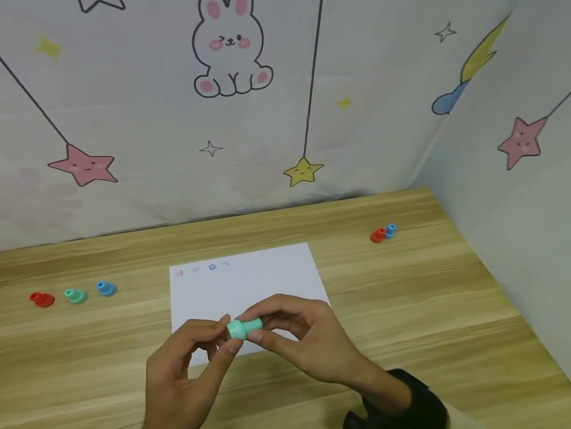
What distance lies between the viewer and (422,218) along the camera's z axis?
698 mm

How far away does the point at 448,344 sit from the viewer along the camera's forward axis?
0.522m

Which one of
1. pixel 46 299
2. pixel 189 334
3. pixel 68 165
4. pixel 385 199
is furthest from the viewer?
pixel 385 199

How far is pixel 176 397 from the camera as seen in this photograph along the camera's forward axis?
0.270 m

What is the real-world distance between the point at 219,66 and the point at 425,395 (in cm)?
51.8

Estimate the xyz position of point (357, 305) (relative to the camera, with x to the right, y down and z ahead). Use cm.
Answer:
(13.5, 19.1, 56.6)

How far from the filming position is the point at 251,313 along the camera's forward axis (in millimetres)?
325

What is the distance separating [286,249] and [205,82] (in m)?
0.385

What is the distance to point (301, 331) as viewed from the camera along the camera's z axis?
14.13 inches

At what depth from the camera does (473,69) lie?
48.6 cm

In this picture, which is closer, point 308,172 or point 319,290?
point 319,290

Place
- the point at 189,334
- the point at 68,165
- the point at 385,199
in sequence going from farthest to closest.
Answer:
the point at 385,199, the point at 68,165, the point at 189,334

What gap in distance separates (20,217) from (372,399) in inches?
26.10

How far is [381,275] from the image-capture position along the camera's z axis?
0.607 m

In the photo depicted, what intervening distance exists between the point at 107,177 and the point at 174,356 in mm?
389

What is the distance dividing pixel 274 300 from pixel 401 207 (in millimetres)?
490

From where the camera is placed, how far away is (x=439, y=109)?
0.544 meters

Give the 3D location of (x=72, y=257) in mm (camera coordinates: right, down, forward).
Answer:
(-439, 100, 571)

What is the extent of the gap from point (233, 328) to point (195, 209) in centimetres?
38.2

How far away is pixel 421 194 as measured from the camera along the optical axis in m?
0.746

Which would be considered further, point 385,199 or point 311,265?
point 385,199

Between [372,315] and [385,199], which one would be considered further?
[385,199]

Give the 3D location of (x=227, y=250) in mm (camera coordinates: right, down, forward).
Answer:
(-125, 85, 616)
